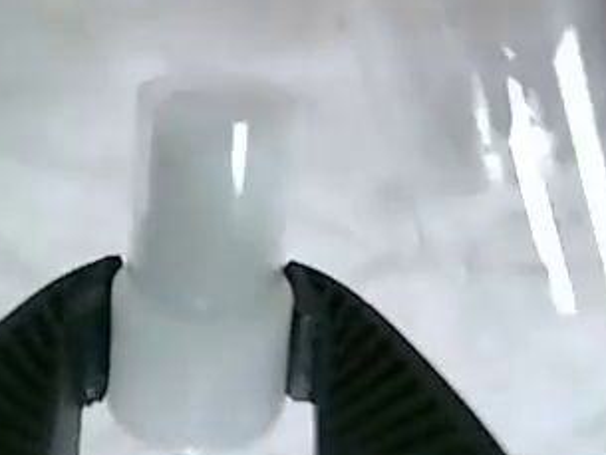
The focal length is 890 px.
Taking depth into account, what's the distance between the point at (408, 436) and the point at (555, 384) (centimetres)? Round it. Use a full sentence.
A straight line from the point at (408, 436) to the point at (555, 384) would be 9 centimeters long.

Taking depth into account, what's the distance between the point at (394, 249) and the point at (400, 98) (centimetres)? Round it. Use a full sentence.
A straight line from the point at (394, 249) to the point at (400, 98) would be 3 centimeters long.

Taking depth into account, what's the distance between the point at (400, 60) and the point at (221, 281) (centimetres)? Round it. Use a full sentence.
A straight line from the point at (400, 60) to the point at (221, 281) would be 5 centimeters long.

How far from the camera would you say the point at (555, 384) is (centimetres)? Round it. Use a full sentence.
Along the camera's viewing axis, the point at (555, 384) is 18 centimeters out.

Depth to the point at (537, 322), please. I need it in centimetres. Round it. Use a full sentence.
In camera coordinates, the point at (537, 322) has a depth of 18 centimeters.

